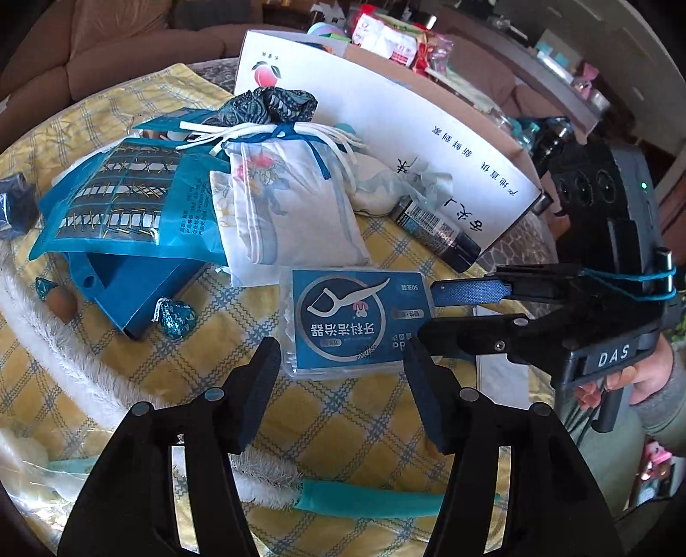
| the surface at (375, 142) range from camera (cm) | 25.0 |
| far object the surface at (354, 168) vs the surface at (473, 217) | surface at (473, 217) |
| the surface at (368, 63) distance from lens (cm) | 38.8 |
| shallower of the surface at (289, 220) and the surface at (339, 232) | surface at (289, 220) |
| camera range to the surface at (505, 468) (cm) | 14.0 |
| the surface at (354, 168) ↔ the surface at (505, 468) distance (cm) | 27.4 |
